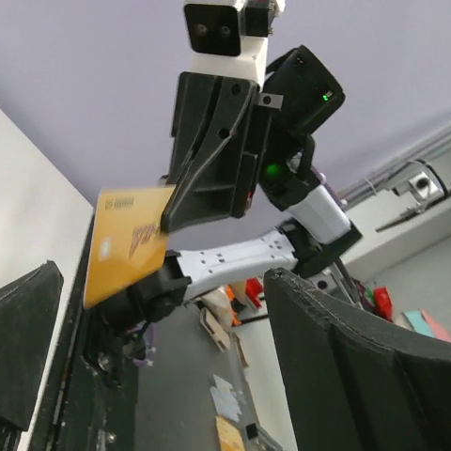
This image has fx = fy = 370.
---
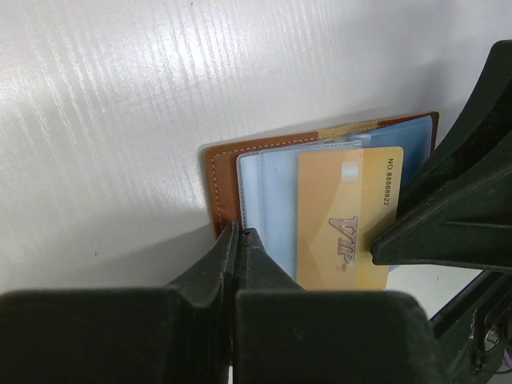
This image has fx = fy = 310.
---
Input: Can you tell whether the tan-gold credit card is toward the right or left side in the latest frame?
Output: Right
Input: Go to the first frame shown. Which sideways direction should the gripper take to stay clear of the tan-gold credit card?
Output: Right
